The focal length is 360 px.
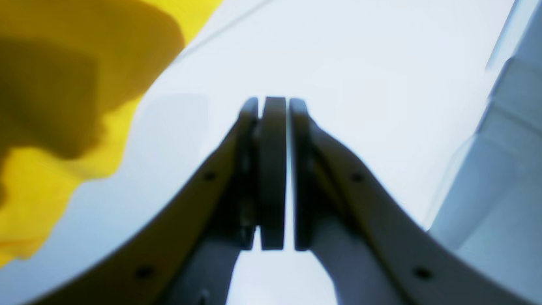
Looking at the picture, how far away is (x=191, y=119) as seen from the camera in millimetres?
182

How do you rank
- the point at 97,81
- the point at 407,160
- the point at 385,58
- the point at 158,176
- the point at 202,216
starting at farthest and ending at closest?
the point at 407,160, the point at 385,58, the point at 158,176, the point at 97,81, the point at 202,216

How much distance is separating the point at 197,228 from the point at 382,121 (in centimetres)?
29.5

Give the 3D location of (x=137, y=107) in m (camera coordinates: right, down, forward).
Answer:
(-0.058, -0.019, 0.157)

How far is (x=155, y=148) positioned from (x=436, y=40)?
251 millimetres

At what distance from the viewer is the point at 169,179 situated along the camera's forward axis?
7.85 inches

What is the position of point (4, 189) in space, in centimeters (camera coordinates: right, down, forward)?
(-10.2, 1.4, 14.0)

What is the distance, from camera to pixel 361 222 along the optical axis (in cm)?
6.9

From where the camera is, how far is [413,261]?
6.0 centimetres

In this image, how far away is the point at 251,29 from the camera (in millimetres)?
171

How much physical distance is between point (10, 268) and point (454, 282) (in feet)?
0.614

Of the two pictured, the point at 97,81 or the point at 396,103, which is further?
the point at 396,103

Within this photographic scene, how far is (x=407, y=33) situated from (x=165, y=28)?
0.636 feet

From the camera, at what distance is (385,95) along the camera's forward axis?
1.003ft

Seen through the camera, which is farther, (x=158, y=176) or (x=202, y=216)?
(x=158, y=176)

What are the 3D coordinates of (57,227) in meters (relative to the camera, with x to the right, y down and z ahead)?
(-0.099, 0.034, 0.168)

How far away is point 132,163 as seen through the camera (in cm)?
17.4

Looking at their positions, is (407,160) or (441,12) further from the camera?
(407,160)

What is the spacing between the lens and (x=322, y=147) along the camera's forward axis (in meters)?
0.093

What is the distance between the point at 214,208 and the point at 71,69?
0.295 feet

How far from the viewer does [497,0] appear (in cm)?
32.5

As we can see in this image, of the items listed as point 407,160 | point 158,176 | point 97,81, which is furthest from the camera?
point 407,160
